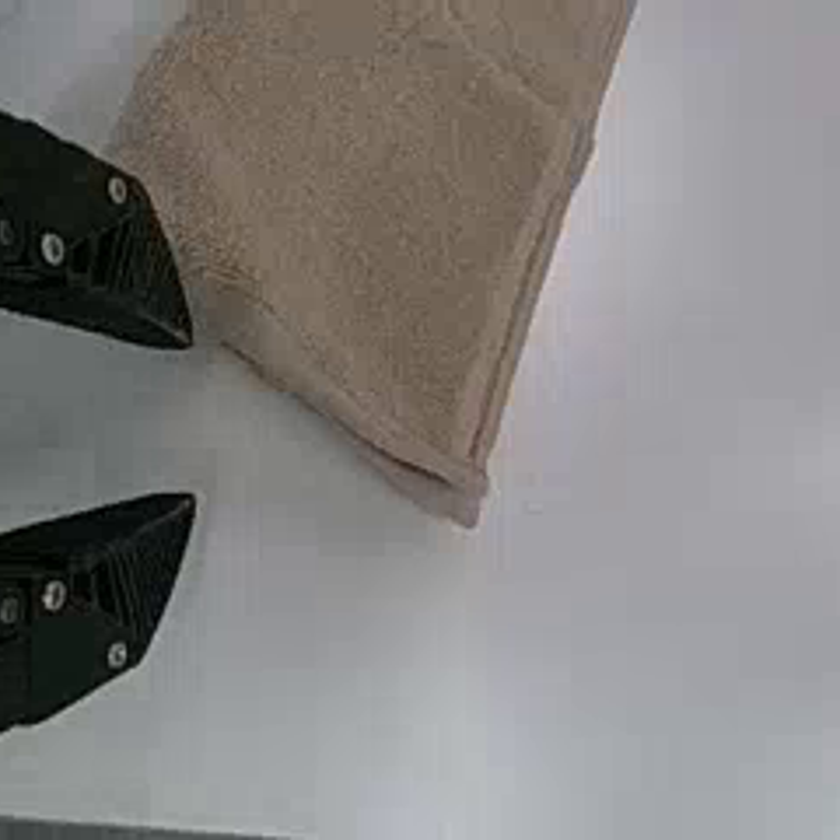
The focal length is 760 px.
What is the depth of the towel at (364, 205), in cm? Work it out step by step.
Real size: about 17.5 cm
Edges: (116, 130), (548, 262)
Size in the image = sqrt((548 - 116)^2 + (262 - 130)^2) = 452 px
Depth = focal length * real size / size in the image = 760 * 17.5 / 452 = 29.4 cm
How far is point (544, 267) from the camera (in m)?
0.33
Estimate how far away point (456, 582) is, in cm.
28.6
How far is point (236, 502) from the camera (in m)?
0.24
